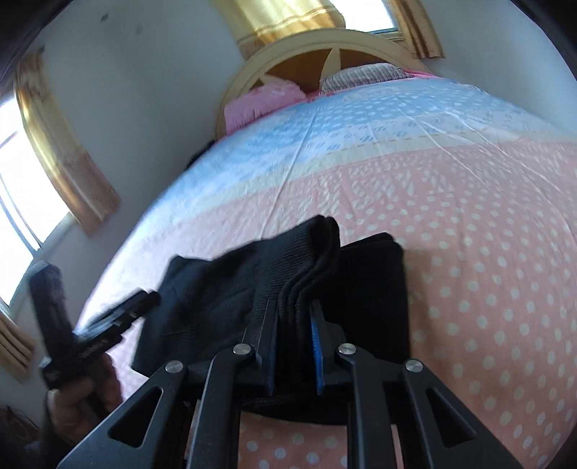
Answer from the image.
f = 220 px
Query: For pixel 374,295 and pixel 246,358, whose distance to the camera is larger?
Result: pixel 374,295
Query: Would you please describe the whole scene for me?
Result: A bedroom is seen from above a bed with a rounded wooden headboard, and its cover is blue near the head and pink with pale dots closer to the camera. Dark, crumpled fabric lies on the bed near the black gripper. Bright windows with curtains can be seen at the left and at the back of the room.
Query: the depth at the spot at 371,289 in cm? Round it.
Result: roughly 14 centimeters
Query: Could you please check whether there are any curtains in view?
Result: Yes, there are curtains by the windows.
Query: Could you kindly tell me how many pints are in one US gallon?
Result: Eight pints.
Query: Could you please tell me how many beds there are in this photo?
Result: There is one bed.
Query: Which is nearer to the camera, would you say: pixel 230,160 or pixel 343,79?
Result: pixel 230,160
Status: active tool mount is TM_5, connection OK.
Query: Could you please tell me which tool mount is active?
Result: TM_5.
